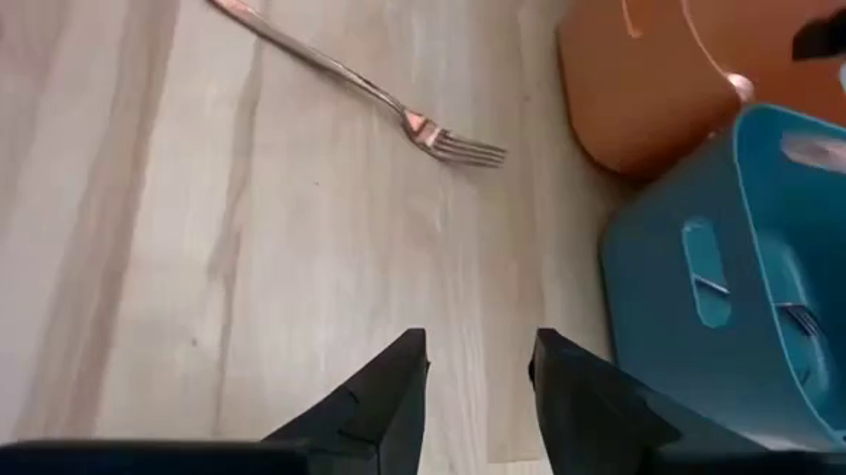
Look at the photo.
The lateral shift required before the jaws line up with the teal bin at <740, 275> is 13.5 cm to the right.
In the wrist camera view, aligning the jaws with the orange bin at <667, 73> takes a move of 12.6 cm to the right and 6.4 cm up.
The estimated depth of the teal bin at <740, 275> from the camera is 22.3 cm.
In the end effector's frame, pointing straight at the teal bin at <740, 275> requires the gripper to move down.
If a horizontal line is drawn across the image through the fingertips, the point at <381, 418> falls below it.
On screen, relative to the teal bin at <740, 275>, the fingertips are lower.
